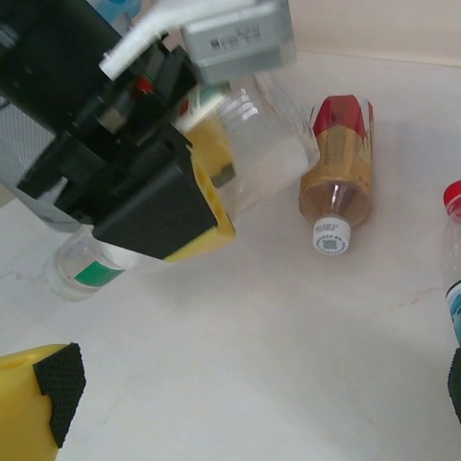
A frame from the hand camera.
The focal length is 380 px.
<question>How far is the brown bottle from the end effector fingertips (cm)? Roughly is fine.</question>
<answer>24 centimeters</answer>
